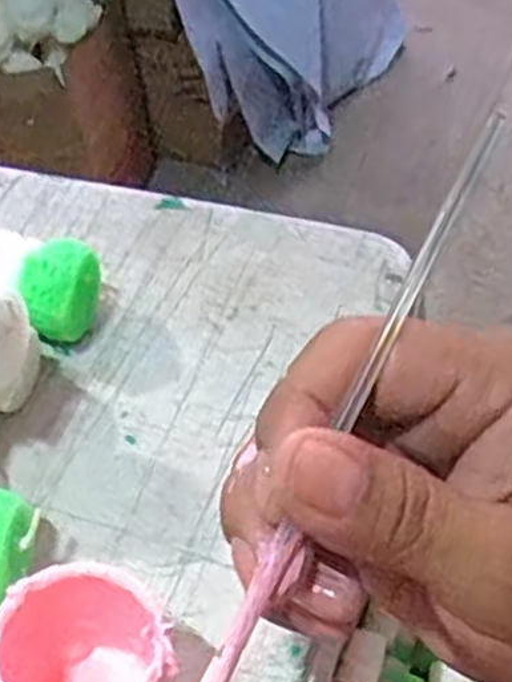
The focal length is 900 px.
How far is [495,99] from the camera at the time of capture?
6.103 ft

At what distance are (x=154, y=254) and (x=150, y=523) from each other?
150 millimetres

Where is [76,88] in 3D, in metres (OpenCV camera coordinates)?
(-0.269, -0.376, 1.381)

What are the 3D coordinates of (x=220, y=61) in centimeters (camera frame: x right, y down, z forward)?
(-6.3, -47.3, 159.3)

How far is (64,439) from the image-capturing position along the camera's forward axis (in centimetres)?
36.7

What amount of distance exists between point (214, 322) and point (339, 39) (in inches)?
57.58

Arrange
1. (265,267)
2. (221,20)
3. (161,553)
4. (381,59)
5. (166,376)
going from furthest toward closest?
(381,59)
(221,20)
(265,267)
(166,376)
(161,553)

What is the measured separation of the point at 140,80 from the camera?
160.1cm

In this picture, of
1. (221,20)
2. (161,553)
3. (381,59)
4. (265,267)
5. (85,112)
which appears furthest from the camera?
(381,59)

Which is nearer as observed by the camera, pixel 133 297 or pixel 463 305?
pixel 133 297

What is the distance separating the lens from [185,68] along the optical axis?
1.60 metres

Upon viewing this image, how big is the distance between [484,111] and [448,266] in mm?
534

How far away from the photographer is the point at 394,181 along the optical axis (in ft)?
5.35

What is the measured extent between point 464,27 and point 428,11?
8.3 centimetres

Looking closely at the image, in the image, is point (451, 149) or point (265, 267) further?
point (451, 149)

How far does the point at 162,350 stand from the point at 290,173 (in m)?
1.38

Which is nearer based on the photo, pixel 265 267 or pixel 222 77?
pixel 265 267

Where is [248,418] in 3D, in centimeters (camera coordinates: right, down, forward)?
(-0.3, 3.2, 37.4)

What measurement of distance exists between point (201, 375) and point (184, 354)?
0.01 meters

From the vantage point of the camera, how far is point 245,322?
1.343 ft

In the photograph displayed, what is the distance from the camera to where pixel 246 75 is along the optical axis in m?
1.63

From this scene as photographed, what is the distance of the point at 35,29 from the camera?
1.41m

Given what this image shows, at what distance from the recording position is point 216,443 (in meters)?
0.36
